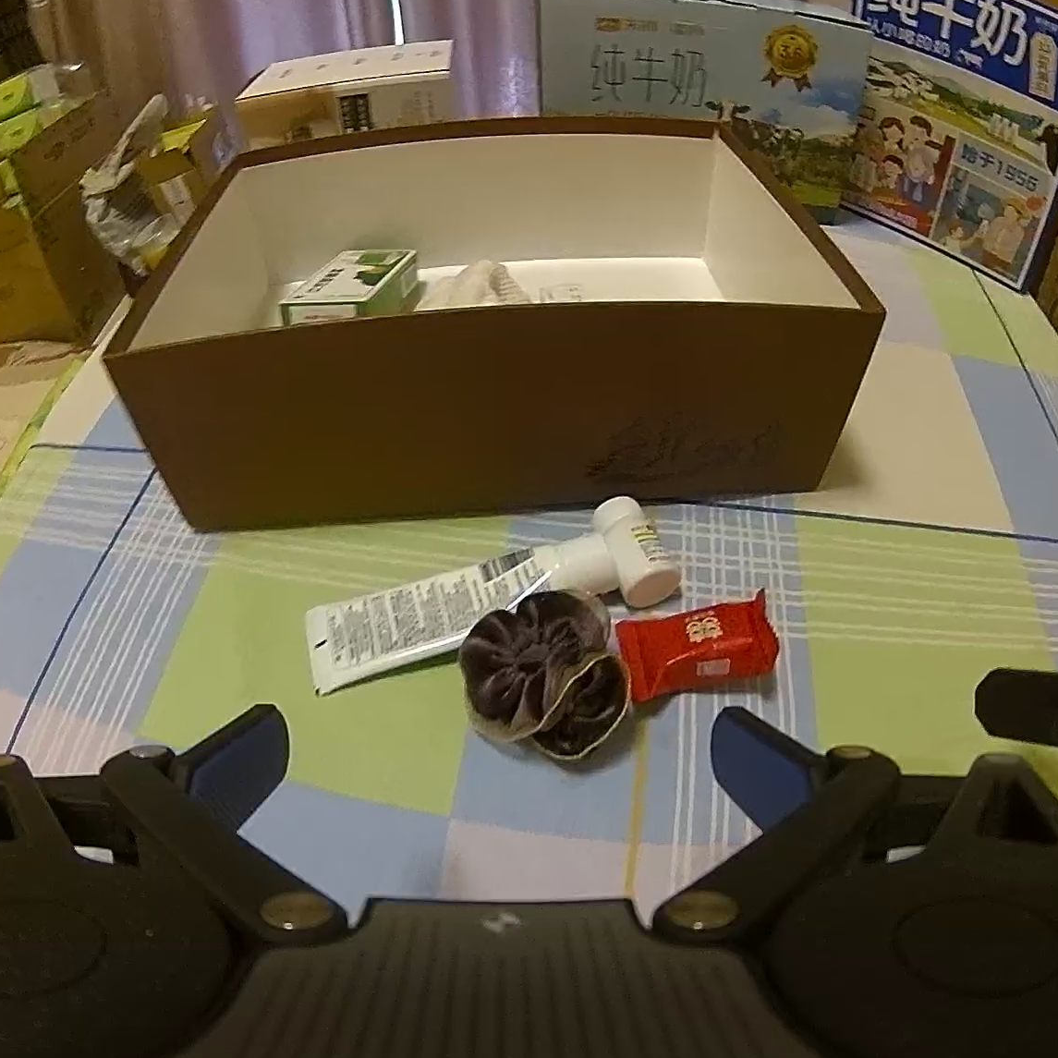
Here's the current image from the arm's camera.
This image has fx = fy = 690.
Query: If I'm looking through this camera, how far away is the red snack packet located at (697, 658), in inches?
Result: 10.3 inches
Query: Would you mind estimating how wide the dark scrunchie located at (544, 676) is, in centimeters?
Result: 6.3 centimeters
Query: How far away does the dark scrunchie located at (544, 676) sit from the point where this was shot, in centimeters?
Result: 24.6 centimeters
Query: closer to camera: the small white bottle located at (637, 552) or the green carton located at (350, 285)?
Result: The small white bottle
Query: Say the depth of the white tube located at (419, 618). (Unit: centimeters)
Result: 30.2 centimeters
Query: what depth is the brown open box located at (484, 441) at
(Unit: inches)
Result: 12.0 inches
